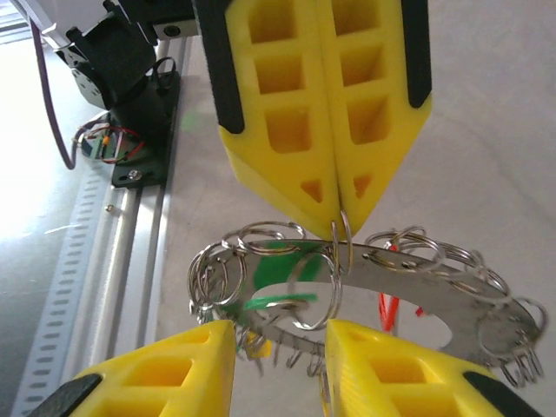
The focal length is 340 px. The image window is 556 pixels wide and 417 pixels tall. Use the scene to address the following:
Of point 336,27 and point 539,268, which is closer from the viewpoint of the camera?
point 336,27

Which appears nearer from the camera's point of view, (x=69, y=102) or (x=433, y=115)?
(x=433, y=115)

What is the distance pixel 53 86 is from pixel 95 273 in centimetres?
37.0

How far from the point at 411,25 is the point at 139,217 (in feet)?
1.208

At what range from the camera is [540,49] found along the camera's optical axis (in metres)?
0.411

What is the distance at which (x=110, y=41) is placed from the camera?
33.4 centimetres

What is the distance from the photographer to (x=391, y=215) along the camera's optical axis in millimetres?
338

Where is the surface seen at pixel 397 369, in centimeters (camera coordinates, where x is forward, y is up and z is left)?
(7.2, -3.4, -2.6)

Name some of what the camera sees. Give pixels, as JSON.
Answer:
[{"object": "keyring", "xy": [391, 271]}]

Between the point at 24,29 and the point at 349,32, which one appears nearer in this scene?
the point at 349,32

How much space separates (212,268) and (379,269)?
0.056 m

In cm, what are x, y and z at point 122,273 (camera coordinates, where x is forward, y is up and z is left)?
(35.8, -6.7, 15.9)

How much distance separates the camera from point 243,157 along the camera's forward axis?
79 mm

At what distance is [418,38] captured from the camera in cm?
7.8

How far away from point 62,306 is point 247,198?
223 millimetres

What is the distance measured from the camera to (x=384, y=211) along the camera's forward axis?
1.119 feet

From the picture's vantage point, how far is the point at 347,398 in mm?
68

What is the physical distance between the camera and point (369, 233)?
1.090 feet
